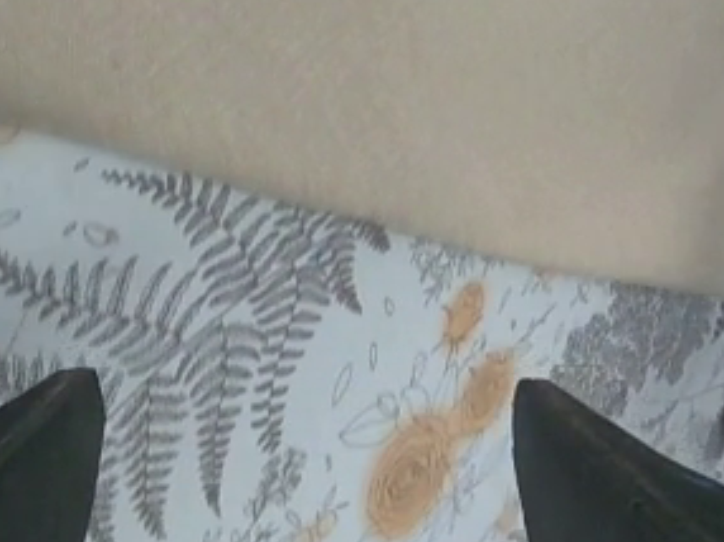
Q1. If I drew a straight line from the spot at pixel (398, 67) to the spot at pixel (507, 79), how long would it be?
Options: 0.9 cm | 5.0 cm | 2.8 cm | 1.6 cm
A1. 5.0 cm

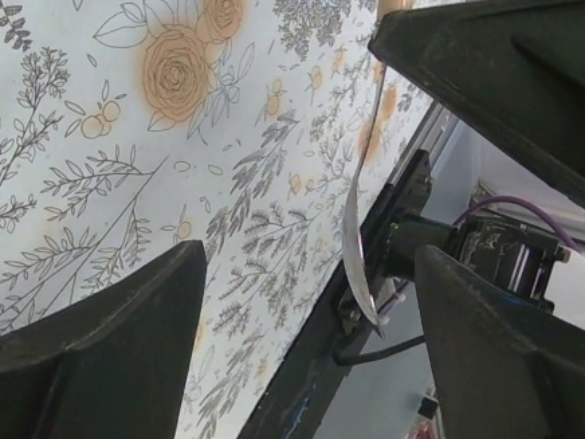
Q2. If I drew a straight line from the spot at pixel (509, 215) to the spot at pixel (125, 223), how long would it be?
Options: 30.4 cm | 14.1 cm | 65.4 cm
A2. 65.4 cm

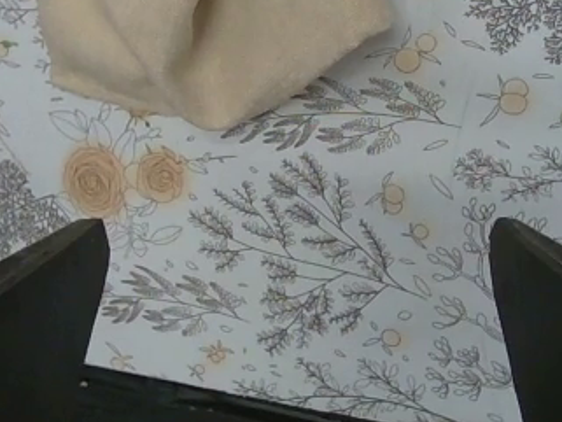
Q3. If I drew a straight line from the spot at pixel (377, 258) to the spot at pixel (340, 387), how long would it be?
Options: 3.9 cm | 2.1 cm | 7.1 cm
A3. 7.1 cm

